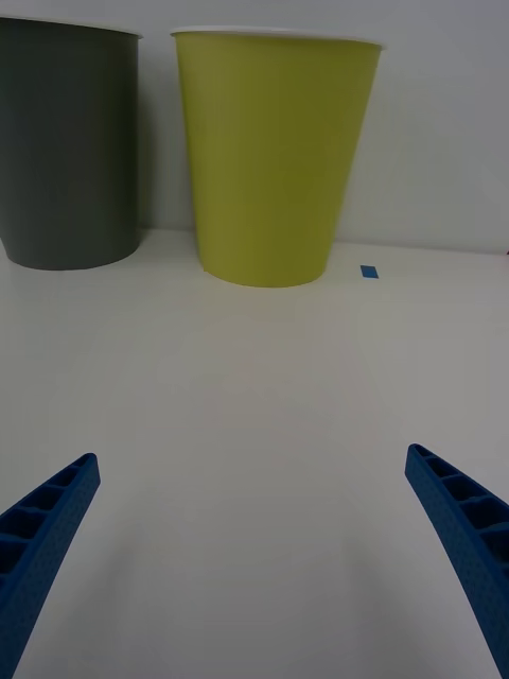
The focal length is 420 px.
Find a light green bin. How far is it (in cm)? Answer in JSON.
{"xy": [275, 159], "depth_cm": 37.6}
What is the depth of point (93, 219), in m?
0.454
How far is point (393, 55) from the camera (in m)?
0.475
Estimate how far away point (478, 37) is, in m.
0.463
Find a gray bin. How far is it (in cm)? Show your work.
Pixel: (68, 149)
Edges: (70, 24), (70, 270)
Span in pixels = 270 − 24 = 246 px
True span ≈ 22.8 cm
Distance from the camera = focal length × true span / span in pixels = 420 × 22.8 / 246 = 38.9 cm
